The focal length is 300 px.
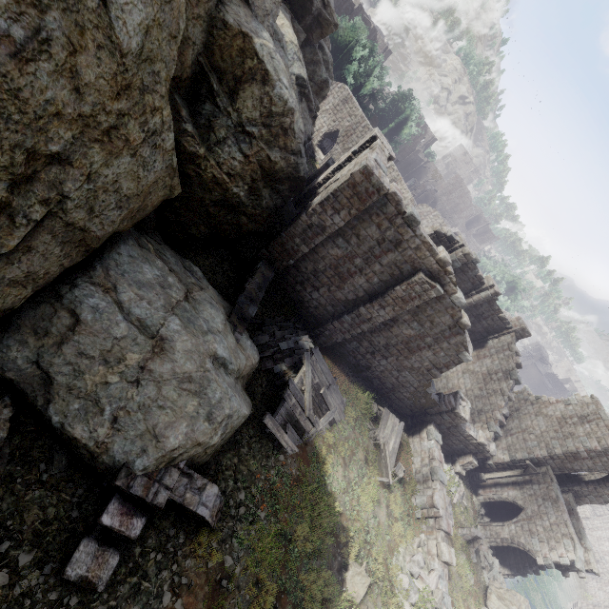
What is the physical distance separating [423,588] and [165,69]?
64.1ft

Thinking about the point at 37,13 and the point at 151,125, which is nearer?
the point at 37,13

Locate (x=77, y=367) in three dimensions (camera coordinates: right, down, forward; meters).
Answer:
(-5.15, 1.44, 6.91)

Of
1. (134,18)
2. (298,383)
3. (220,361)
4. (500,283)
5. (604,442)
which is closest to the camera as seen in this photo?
(134,18)

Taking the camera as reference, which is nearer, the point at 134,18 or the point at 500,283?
the point at 134,18

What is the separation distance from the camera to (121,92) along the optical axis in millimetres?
6242

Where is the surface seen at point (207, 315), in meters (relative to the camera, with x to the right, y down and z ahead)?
(-3.13, 0.36, 9.88)

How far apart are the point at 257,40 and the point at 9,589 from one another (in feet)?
44.7

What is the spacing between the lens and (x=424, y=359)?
16.3 meters

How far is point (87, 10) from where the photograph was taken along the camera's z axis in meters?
5.05

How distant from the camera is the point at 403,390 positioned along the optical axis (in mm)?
18266

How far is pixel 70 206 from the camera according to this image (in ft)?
20.6

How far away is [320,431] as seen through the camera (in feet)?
43.0

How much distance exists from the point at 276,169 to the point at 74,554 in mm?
11537

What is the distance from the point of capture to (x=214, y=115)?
30.9ft

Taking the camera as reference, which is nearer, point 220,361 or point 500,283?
point 220,361

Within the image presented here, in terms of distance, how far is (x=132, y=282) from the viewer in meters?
8.26

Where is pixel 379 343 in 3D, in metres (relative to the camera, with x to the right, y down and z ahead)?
(3.99, 2.11, 16.28)

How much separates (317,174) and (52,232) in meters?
17.0

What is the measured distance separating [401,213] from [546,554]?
22.6m

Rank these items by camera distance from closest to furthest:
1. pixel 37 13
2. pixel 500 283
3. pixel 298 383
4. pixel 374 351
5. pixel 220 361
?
1. pixel 37 13
2. pixel 220 361
3. pixel 298 383
4. pixel 374 351
5. pixel 500 283

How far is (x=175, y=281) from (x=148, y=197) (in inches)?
97.4

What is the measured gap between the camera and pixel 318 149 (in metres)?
34.3
